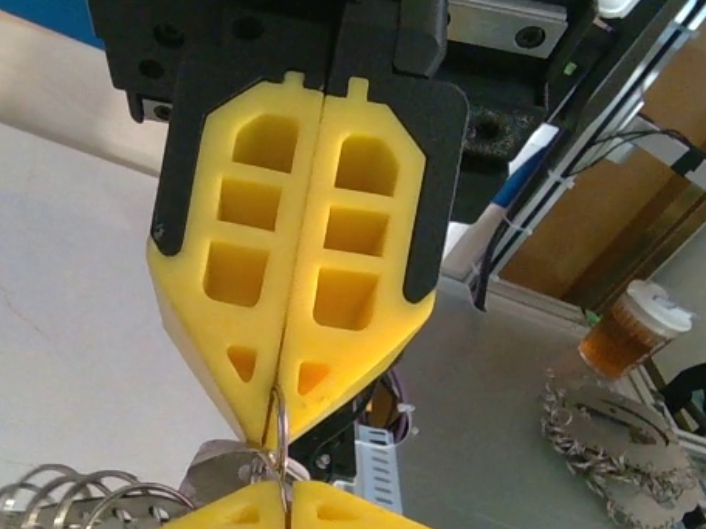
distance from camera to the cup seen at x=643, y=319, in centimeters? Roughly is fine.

Approx. 79 cm.

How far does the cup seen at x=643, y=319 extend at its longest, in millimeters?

Approx. 138 mm.

